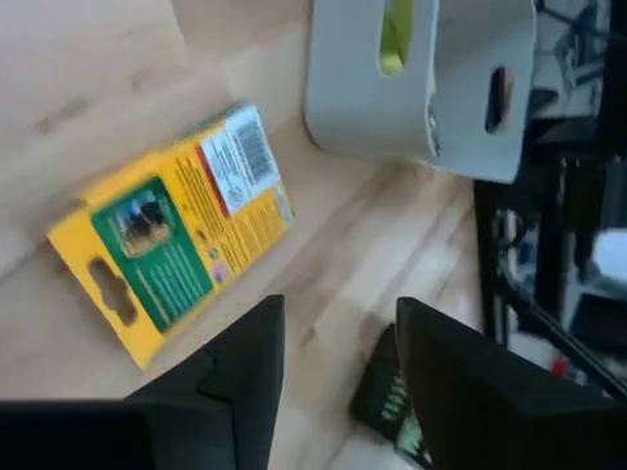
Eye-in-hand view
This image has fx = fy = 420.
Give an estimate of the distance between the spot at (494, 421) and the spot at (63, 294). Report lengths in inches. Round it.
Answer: Going straight from the spot at (494, 421) to the spot at (63, 294) covers 6 inches.
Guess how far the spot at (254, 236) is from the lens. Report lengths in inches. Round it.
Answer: Looking through the camera, the spot at (254, 236) is about 9 inches away.
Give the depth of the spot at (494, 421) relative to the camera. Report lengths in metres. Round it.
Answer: The spot at (494, 421) is at a depth of 0.06 metres.
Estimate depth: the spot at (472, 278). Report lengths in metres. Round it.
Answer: The depth of the spot at (472, 278) is 0.57 metres.
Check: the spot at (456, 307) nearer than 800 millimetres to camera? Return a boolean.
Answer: True
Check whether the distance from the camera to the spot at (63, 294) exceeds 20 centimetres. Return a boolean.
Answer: False
